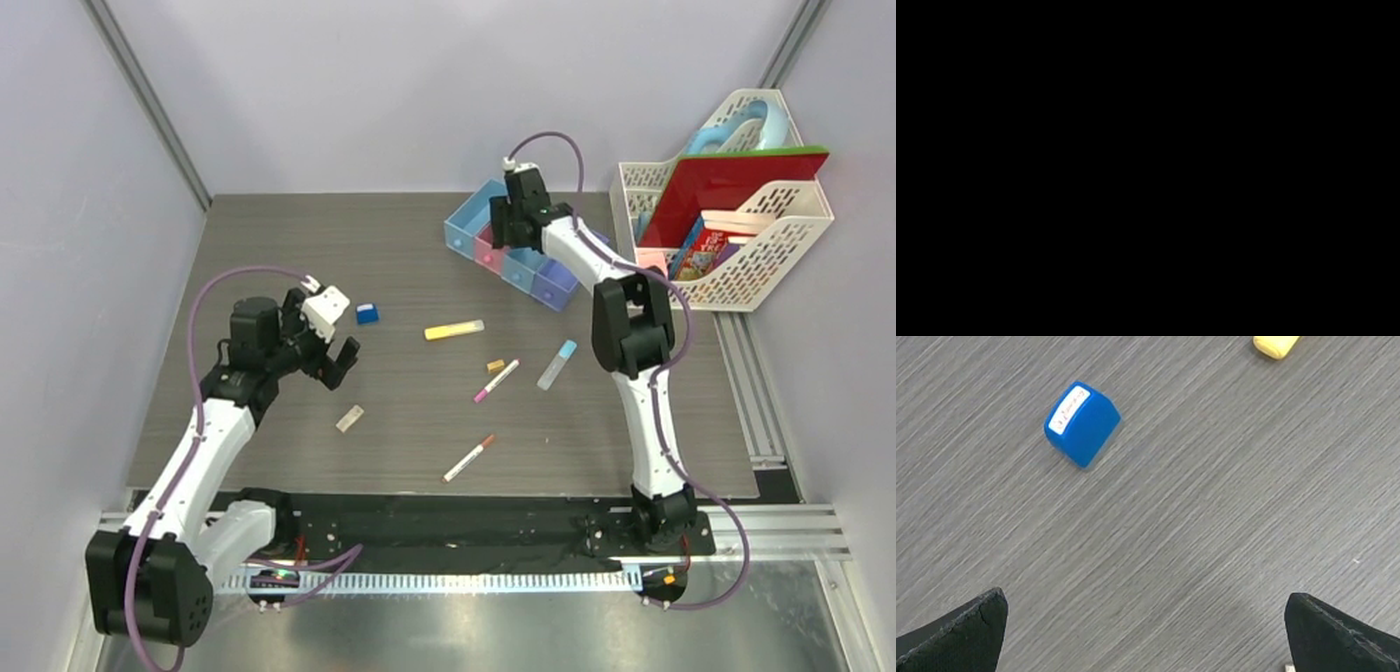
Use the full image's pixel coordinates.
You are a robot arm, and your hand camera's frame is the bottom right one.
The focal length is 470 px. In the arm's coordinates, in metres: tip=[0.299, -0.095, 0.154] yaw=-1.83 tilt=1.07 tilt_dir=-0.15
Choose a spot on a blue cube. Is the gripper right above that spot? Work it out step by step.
Blue cube: at (1080, 423)
Where the gripper would land: (1199, 612)
Offset right in the picture ~ -0.060 m
Offset up in the picture ~ 0.107 m
Picture right, in the arm's axes = (cos(yaw), sin(yaw)) = (cos(-1.83), sin(-1.83)) = (-0.256, -0.967)
Picture up, in the arm's axes = (-sin(yaw), cos(yaw)) = (0.967, -0.256)
Move = offset right * picture right + offset up * picture up = -0.060 * (-0.256, -0.967) + 0.107 * (0.967, -0.256) = (0.119, 0.031) m
Target = tip + move = (0.299, -0.095) + (0.119, 0.031) = (0.418, -0.064) m
Distance to move = sqrt(0.119**2 + 0.031**2) = 0.123 m
Lined up (within 0.02 m)? 0.123 >= 0.02, so no
